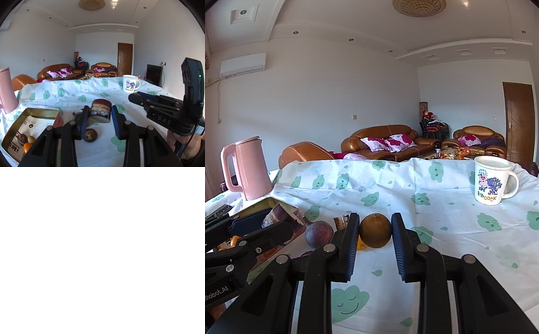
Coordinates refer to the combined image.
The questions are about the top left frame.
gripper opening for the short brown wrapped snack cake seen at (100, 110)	3.1 centimeters
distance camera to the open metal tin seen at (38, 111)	19.9 centimeters
